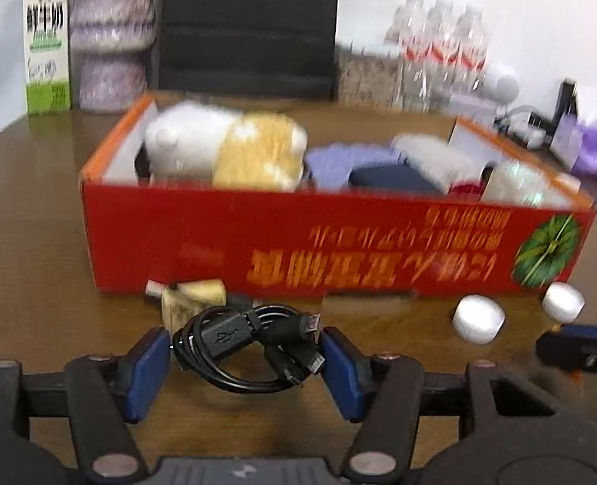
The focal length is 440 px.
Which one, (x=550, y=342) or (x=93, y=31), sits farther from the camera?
(x=93, y=31)

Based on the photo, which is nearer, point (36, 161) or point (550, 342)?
point (550, 342)

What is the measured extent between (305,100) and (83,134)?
1.048 ft

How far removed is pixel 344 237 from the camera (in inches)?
9.08

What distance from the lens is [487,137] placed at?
39.3 centimetres

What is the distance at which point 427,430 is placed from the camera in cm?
18.0

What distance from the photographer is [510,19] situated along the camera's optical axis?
2.339 ft

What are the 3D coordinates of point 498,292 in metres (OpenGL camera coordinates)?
(0.136, -0.034, -0.275)

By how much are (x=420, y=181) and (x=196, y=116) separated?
186 mm

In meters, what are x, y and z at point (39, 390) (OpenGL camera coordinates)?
(-0.060, -0.036, -0.087)

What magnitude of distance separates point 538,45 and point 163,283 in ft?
2.896

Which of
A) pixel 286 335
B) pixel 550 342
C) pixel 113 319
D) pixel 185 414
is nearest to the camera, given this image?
pixel 286 335

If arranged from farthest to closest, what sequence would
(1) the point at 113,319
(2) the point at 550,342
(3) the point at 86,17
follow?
(3) the point at 86,17 > (1) the point at 113,319 > (2) the point at 550,342

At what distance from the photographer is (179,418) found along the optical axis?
17.2 centimetres

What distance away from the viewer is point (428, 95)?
0.650m

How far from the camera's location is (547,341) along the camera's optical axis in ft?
0.645

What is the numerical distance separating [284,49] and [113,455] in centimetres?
61.6

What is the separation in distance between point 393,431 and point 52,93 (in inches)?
27.18

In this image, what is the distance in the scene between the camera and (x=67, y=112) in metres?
0.580

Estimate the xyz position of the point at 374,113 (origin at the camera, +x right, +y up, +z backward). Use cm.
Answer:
(7.9, 13.0, -43.0)

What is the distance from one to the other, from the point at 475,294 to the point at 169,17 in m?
0.535

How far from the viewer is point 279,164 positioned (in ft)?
0.951

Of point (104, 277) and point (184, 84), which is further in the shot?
point (184, 84)
